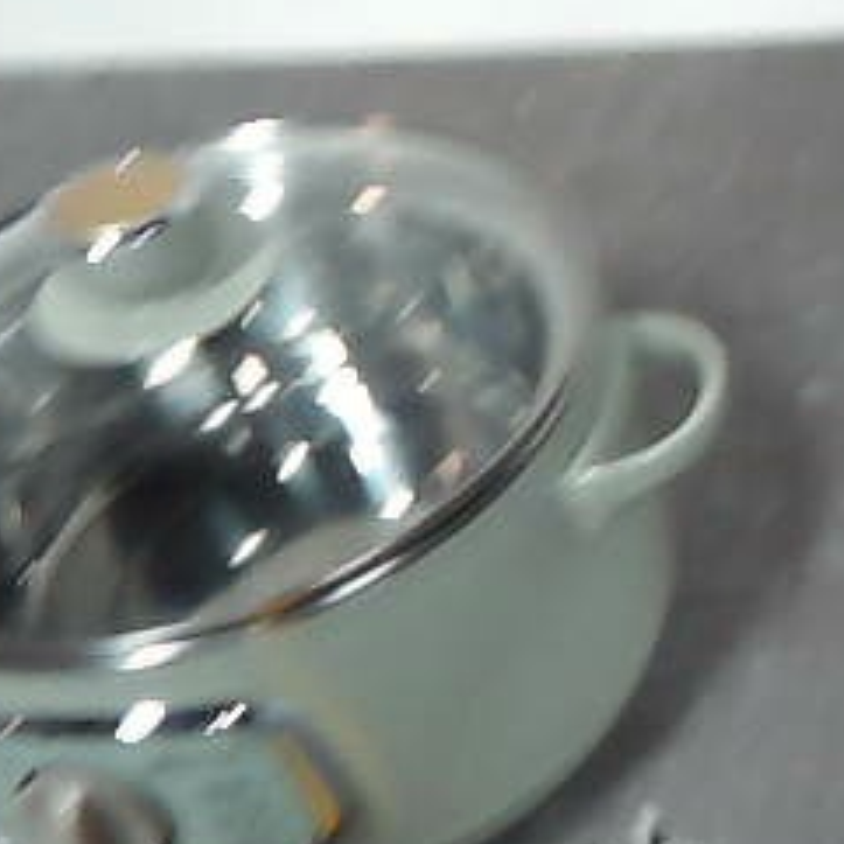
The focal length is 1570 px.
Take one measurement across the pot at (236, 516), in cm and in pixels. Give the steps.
Real span ≈ 23.5 cm
Edges: (91, 172), (489, 836)
Apparent span = √((489 − 91)² + (836 − 172)²) = 774 px
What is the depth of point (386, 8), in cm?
83.9
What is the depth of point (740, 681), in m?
0.519
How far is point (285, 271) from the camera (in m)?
0.513
